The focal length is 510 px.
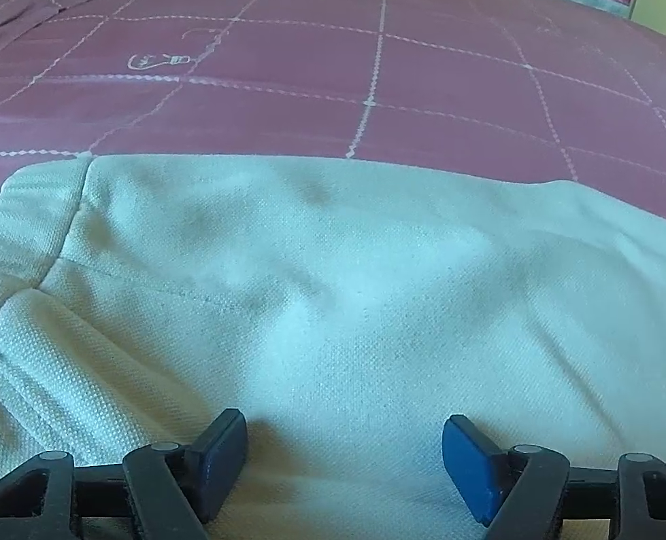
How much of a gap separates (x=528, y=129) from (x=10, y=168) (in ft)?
1.221

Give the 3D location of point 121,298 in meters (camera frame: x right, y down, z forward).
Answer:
(-0.072, 0.009, 0.164)

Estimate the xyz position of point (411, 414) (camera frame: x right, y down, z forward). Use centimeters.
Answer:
(2.4, 4.4, 15.3)

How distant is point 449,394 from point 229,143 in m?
0.218

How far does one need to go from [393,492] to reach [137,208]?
14.6 centimetres

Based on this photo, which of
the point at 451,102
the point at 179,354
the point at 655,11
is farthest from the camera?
the point at 655,11

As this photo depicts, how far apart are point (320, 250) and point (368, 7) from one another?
476mm

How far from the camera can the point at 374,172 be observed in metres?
0.248

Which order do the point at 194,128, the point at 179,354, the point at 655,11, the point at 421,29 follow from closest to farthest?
the point at 179,354 < the point at 194,128 < the point at 421,29 < the point at 655,11

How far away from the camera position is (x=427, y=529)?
0.124 m

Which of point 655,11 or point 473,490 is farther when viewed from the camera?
point 655,11

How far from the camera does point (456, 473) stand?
0.421 ft

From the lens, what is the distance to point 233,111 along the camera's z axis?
350mm

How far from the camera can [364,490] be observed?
131mm

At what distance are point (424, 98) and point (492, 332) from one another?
0.866 feet

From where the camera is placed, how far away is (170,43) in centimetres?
44.5

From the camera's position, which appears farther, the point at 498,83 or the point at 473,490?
the point at 498,83

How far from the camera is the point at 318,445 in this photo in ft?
0.454

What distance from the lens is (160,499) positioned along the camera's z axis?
7.9cm

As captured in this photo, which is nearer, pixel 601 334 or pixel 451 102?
pixel 601 334

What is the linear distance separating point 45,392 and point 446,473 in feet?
0.391

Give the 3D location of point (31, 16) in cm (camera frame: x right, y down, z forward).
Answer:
(-36.8, -31.7, 49.6)

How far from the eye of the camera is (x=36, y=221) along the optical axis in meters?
0.176
